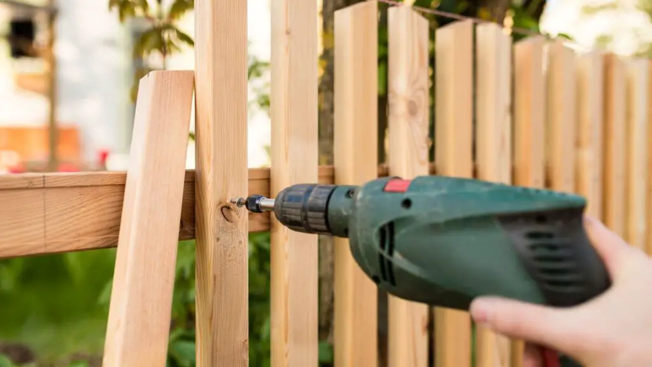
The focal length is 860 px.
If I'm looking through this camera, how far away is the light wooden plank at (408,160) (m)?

0.954 meters.

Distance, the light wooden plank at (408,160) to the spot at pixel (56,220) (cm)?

~39.8 centimeters

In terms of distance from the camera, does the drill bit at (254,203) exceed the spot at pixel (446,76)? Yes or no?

no

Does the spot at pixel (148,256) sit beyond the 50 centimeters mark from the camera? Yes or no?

yes

